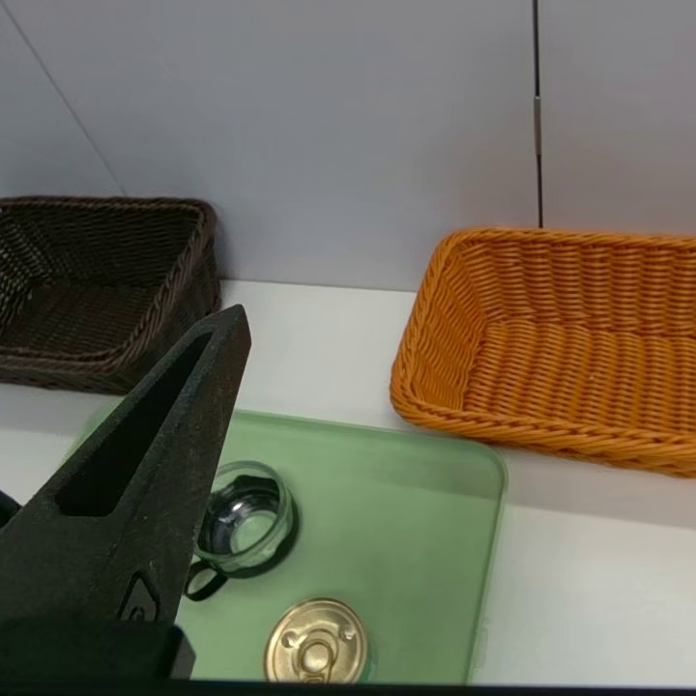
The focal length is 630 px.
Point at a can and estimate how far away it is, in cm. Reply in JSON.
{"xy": [316, 651], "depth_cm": 38.5}
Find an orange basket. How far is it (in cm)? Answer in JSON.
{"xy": [562, 356], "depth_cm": 53.8}
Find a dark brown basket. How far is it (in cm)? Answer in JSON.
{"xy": [63, 286], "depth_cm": 69.7}
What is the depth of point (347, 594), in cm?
44.0
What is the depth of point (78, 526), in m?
0.07
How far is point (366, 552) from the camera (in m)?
0.46
